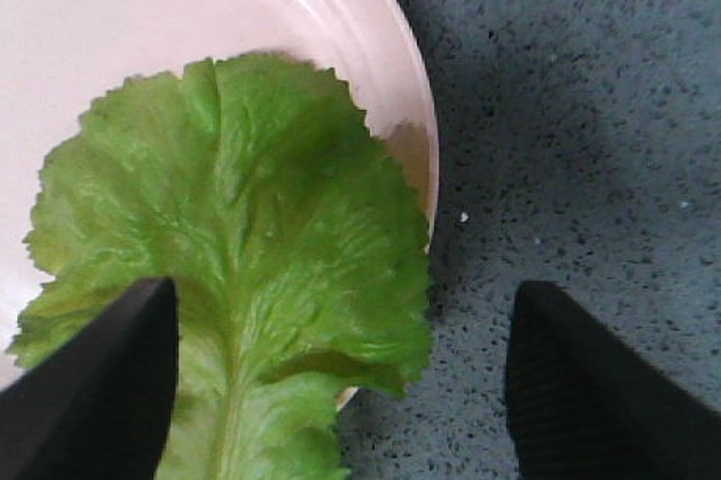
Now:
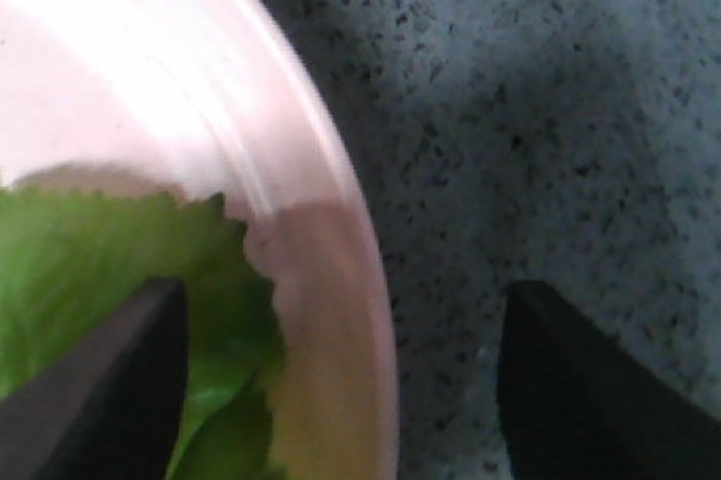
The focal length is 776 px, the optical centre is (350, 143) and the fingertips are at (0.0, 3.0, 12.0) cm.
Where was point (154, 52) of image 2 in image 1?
out of view
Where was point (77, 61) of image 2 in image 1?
out of view
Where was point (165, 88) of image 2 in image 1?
[304, 9]
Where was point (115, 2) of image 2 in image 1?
out of view
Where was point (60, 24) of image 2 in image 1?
out of view
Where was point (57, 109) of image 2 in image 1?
[242, 22]
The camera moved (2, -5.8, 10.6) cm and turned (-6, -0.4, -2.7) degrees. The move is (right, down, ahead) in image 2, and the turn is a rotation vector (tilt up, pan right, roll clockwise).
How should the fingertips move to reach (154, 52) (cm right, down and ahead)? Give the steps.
Same point in image 1: out of view, so can't triangulate
Depth ≈ 12.3 cm
Right of the camera = (x - centre x) · depth / focal length = (154 - 350) · 12.3 / 776 = -3.1 cm
Down from the camera = (y - centre y) · depth / focal length = (52 - 143) · 12.3 / 776 = -1.4 cm
Offset = (right, down, depth) - fingertips = (-3.1, -1.4, 12.3) - (0.0, 3.0, 12.0) = (-3.1, -4.4, 0.3) cm
Between the fingers? no
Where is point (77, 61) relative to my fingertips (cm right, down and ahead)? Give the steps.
Same point in image 1: out of view, so can't triangulate
Depth ≈ 13.0 cm
Right of the camera = (x - centre x) · depth / focal length = (77 - 350) · 13.0 / 776 = -4.6 cm
Down from the camera = (y - centre y) · depth / focal length = (61 - 143) · 13.0 / 776 = -1.4 cm
Offset = (right, down, depth) - fingertips = (-4.6, -1.4, 13.0) - (0.0, 3.0, 12.0) = (-4.6, -4.4, 1.0) cm
Between the fingers? no
